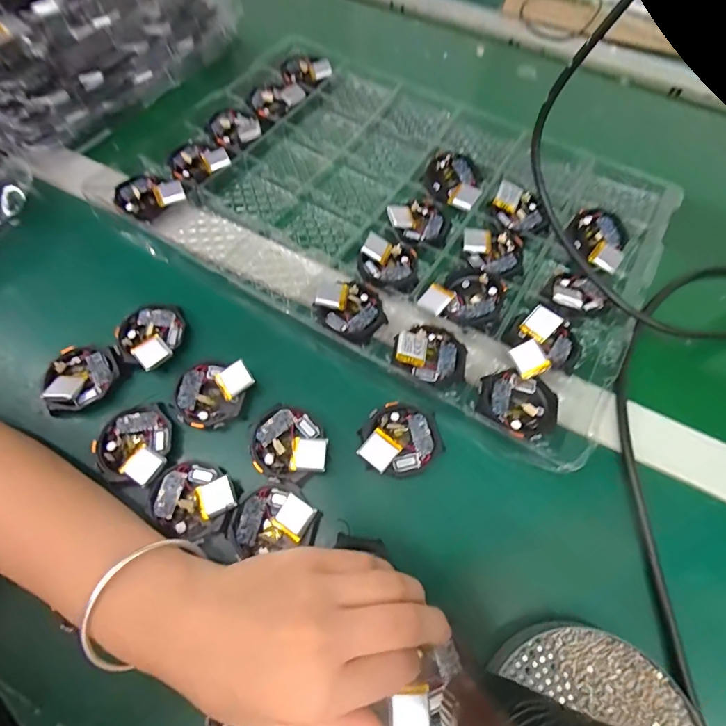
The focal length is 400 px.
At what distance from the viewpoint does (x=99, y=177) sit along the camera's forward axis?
35.0 centimetres

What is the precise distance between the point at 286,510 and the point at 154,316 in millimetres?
179

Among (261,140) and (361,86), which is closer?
(261,140)

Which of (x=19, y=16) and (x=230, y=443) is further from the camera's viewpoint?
(x=19, y=16)

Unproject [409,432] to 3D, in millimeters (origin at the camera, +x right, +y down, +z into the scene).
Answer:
(32, 47, 275)

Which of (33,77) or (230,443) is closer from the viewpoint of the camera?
(230,443)

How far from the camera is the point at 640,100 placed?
45.3 centimetres

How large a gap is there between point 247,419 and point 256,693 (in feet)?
0.509

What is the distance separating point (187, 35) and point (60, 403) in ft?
1.353

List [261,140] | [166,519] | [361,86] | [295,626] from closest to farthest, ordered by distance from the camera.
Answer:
[295,626], [166,519], [261,140], [361,86]

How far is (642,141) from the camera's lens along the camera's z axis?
1.489 feet

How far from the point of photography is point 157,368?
0.291m

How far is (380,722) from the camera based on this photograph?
0.666ft

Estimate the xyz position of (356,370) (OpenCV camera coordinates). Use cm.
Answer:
(-0.5, 0.6, 29.5)

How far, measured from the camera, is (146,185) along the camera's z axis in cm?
35.2

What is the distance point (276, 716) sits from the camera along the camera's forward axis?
0.172 m

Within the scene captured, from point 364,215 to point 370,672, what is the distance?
1.079ft

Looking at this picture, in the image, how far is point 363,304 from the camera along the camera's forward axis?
312mm

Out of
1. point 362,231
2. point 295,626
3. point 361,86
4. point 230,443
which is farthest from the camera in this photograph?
point 361,86

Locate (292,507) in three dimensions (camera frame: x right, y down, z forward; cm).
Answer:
(-4.3, 8.9, 24.7)

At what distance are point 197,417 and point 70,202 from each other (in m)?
0.244

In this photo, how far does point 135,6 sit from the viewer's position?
39.2 cm

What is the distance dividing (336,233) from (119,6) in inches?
11.43
